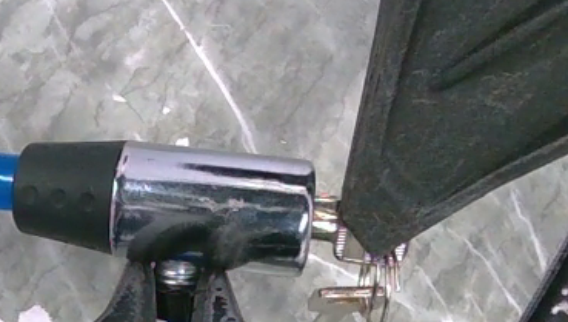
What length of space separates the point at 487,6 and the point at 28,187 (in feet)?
0.308

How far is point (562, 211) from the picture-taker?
0.271 m

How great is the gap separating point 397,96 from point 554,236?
6.49 inches

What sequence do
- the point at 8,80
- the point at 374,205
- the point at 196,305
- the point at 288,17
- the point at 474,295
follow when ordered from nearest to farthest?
1. the point at 196,305
2. the point at 374,205
3. the point at 8,80
4. the point at 474,295
5. the point at 288,17

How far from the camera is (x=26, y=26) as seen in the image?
0.236 metres

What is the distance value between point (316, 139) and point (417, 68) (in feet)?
0.411

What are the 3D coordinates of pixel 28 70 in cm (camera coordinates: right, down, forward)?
(-9.1, -3.2, 22.9)

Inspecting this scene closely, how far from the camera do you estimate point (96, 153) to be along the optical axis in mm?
132

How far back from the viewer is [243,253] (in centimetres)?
12.7

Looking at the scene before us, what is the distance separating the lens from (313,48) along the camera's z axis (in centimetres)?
26.8

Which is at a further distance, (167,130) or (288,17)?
(288,17)

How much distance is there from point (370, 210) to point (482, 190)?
0.071 ft

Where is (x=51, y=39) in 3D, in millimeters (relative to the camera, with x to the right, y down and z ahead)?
(-85, -44, 236)

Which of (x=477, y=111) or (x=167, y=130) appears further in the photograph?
(x=167, y=130)

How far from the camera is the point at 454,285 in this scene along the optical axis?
24.5cm

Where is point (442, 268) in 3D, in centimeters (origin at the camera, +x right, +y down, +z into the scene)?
(5.7, 3.9, 24.6)

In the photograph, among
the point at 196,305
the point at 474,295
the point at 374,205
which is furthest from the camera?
the point at 474,295

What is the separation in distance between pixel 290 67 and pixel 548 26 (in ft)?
0.473

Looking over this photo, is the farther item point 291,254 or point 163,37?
point 163,37

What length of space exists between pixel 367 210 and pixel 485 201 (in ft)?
0.460

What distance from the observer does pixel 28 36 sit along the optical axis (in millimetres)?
234

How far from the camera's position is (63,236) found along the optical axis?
0.436 ft

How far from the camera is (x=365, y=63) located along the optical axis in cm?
27.2
